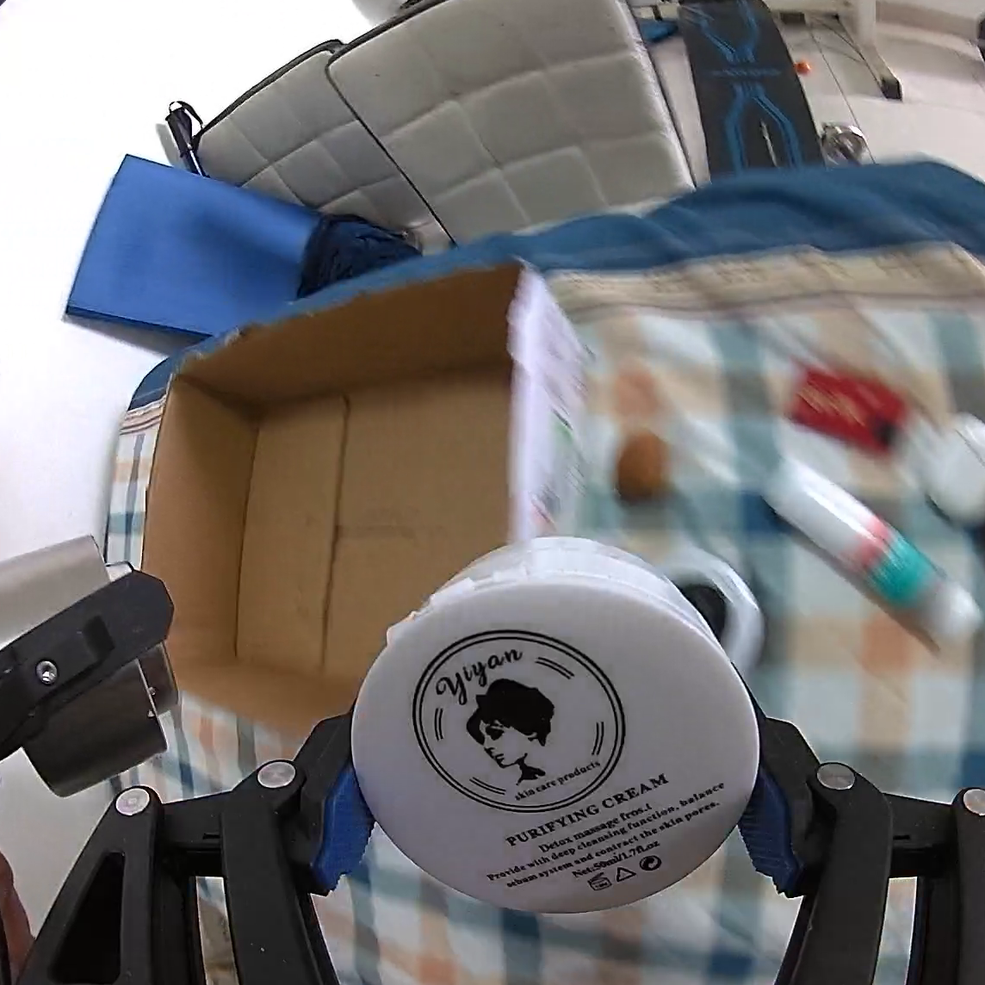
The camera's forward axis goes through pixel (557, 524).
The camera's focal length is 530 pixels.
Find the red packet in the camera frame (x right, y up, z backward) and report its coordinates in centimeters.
(15.5, 6.6, -24.2)
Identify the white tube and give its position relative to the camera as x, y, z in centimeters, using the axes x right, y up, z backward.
(15.8, -0.8, -22.8)
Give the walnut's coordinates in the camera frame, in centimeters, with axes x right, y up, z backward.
(5.0, 3.4, -29.0)
